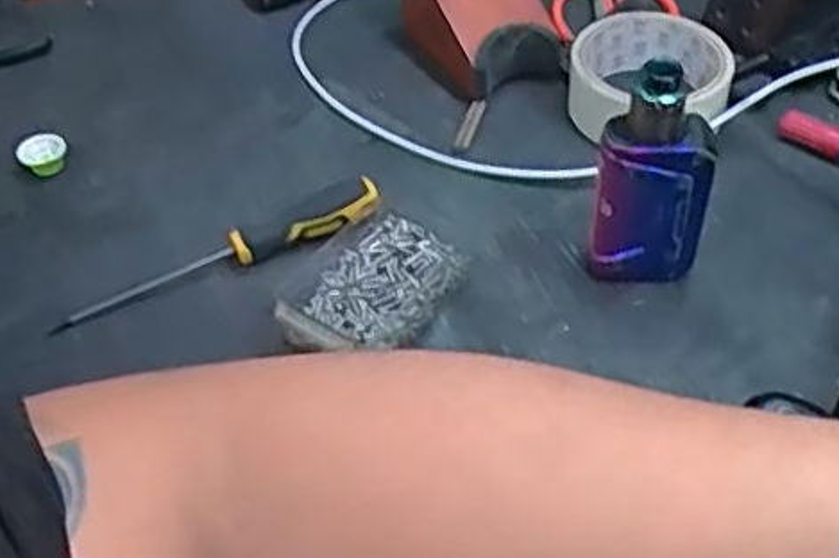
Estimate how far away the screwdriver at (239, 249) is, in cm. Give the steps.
Opposite edges: (49, 332), (378, 187)
Physical size across the view ≈ 18.1 cm
Apparent size = sqrt((378 - 49)^2 + (332 - 187)^2) = 360 px
Focal length ≈ 1000 px
Distance = focal length * physical size / apparent size = 1000 * 18.1 / 360 = 50.3 cm
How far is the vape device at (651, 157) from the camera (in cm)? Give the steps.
Opposite edges: (669, 59), (642, 282)
Physical size across the view ≈ 10.5 cm
Apparent size = sqrt((669 - 642)^2 + (282 - 59)^2) = 225 px
Distance = focal length * physical size / apparent size = 1000 * 10.5 / 225 = 46.7 cm
